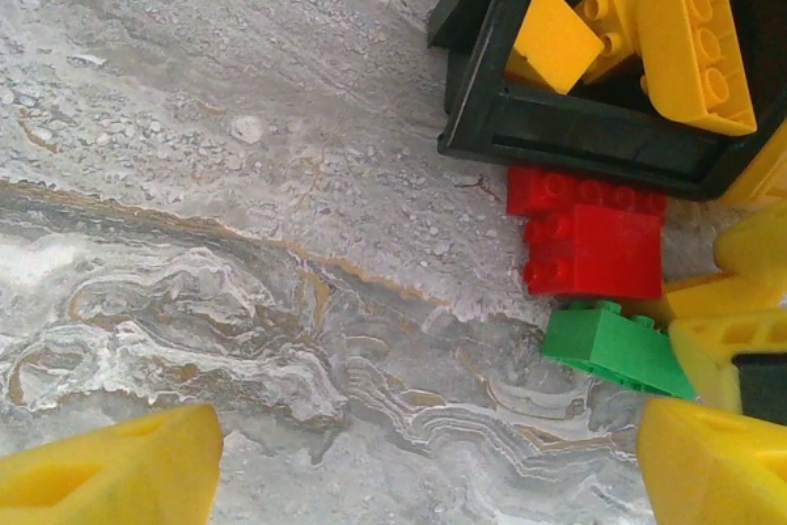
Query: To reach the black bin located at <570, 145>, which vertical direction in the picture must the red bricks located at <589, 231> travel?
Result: up
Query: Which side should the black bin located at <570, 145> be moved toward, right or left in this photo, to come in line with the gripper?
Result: left
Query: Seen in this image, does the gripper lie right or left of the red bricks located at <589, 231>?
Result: left
